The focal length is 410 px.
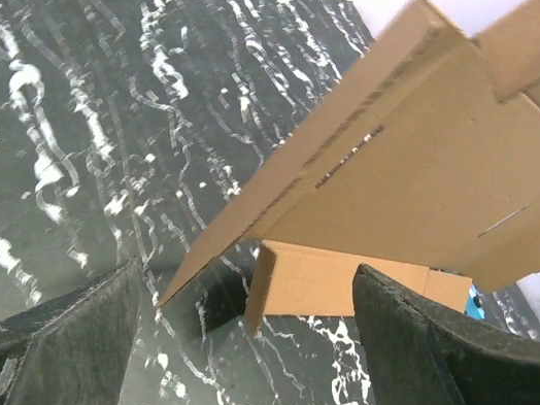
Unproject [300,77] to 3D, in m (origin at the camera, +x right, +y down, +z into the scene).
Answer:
(0.039, -0.162, 0.536)

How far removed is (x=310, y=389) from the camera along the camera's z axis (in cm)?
31.8

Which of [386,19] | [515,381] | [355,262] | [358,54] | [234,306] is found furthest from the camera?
[386,19]

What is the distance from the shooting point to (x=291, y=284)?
11.28 inches

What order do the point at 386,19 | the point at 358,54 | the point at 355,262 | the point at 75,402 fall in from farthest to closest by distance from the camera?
the point at 386,19 → the point at 358,54 → the point at 355,262 → the point at 75,402

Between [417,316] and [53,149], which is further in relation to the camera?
[53,149]

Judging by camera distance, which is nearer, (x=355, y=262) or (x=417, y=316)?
(x=417, y=316)

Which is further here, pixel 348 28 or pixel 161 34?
pixel 348 28

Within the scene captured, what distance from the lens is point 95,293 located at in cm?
10.5

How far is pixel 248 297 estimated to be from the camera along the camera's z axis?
0.319 metres

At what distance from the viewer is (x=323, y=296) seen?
12.36 inches

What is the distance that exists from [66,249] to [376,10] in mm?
785

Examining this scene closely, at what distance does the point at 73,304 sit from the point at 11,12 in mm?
293

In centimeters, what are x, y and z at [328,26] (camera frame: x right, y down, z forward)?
(9.4, -28.6, 67.4)

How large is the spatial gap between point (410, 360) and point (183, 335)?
20.3cm

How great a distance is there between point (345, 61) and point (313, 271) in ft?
1.501

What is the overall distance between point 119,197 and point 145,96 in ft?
0.347

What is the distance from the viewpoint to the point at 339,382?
34.1cm

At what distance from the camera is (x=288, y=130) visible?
1.518 ft

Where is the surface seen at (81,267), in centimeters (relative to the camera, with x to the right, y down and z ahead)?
(-11.7, 4.0, 24.3)

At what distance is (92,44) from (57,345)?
0.312m

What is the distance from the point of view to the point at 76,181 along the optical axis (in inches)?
10.51

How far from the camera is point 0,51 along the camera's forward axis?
0.896ft
